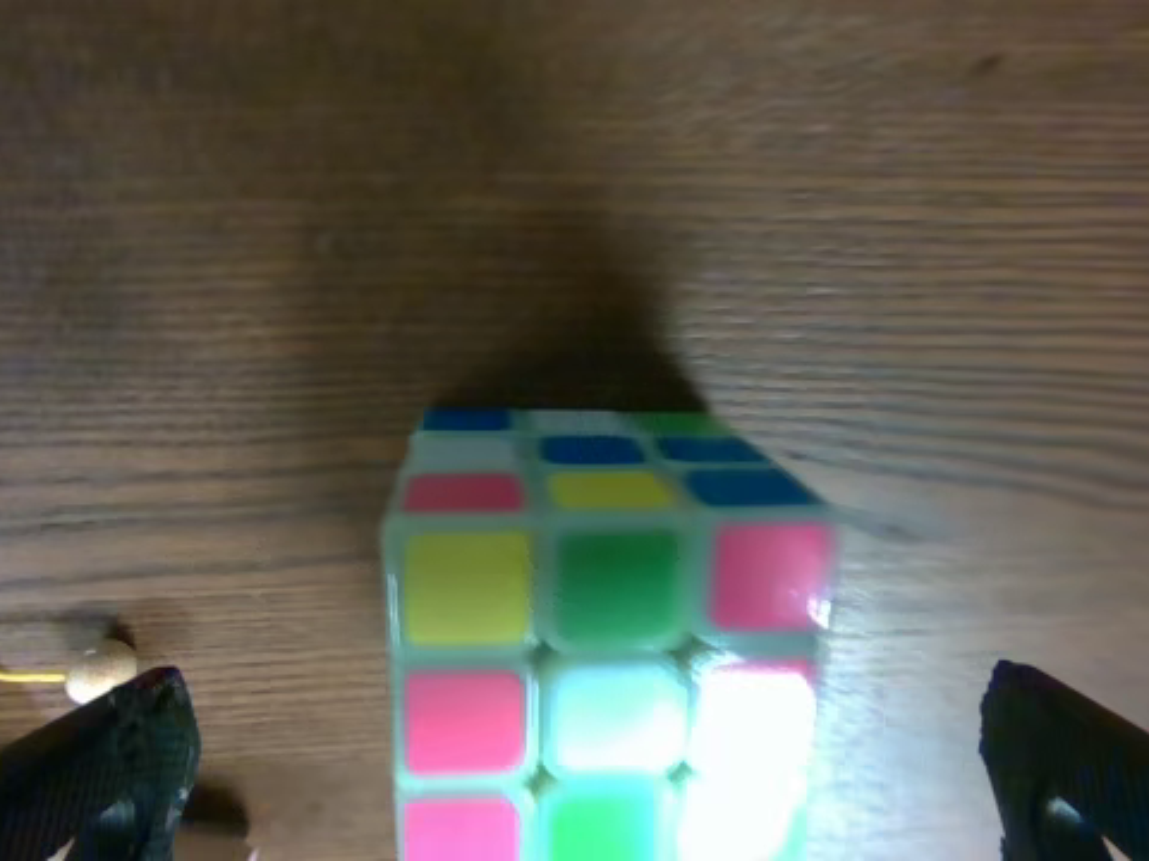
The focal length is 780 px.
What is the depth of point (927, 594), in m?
0.169
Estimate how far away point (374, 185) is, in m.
0.137
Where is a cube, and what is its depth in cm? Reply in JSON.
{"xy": [611, 548], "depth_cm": 9.5}
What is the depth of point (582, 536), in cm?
9.5
